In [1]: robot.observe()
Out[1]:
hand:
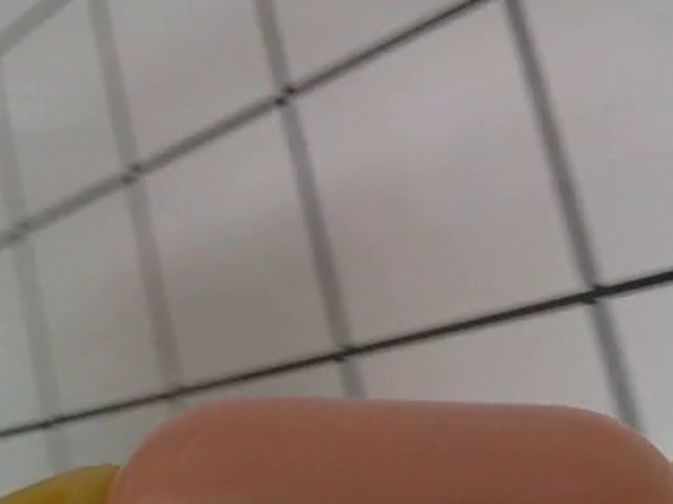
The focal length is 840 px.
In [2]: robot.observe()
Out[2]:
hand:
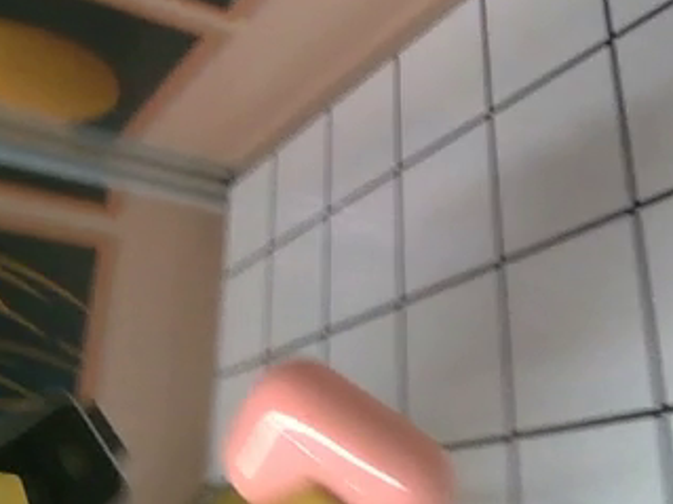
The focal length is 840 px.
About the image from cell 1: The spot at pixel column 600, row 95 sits 240 millimeters from the camera.
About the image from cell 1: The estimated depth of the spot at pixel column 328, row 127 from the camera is 307 millimeters.
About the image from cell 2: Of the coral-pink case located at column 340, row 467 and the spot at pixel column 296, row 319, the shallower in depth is the coral-pink case located at column 340, row 467.
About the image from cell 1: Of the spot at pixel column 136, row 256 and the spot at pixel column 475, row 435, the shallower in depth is the spot at pixel column 475, row 435.
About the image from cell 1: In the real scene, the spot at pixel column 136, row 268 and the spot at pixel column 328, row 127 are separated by 129 millimeters, point to point.
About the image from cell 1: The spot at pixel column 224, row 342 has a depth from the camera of 350 millimeters.
